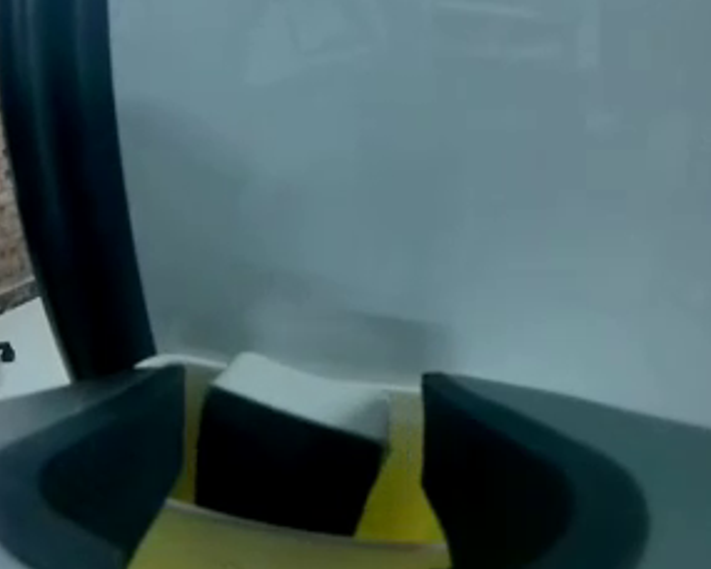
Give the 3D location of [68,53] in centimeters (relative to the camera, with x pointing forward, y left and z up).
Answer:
(7.8, 8.6, 6.5)

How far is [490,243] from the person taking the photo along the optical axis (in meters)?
0.105

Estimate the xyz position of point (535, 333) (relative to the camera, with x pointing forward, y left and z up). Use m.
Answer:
(0.119, -0.057, -0.017)

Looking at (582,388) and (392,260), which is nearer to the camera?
(392,260)

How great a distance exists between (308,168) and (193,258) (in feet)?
0.158

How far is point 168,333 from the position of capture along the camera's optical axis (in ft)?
0.424

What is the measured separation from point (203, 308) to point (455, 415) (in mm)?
84

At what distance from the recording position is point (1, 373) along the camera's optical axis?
1.370 metres

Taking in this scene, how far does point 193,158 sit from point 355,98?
5.0 centimetres

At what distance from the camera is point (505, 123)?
3.47 inches

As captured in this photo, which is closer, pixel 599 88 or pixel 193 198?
pixel 599 88

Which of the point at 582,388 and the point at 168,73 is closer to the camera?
the point at 168,73

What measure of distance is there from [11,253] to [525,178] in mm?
2468

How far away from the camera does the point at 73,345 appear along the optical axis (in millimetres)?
124

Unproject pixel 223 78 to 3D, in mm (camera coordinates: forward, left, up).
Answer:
(85, 35, 54)

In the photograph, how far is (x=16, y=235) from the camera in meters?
1.608

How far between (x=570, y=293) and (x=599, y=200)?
2.9cm

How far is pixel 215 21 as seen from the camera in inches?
3.04

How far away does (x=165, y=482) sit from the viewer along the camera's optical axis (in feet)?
0.272

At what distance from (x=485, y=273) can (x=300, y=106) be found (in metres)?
0.070

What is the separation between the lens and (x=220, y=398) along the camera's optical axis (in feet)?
0.314
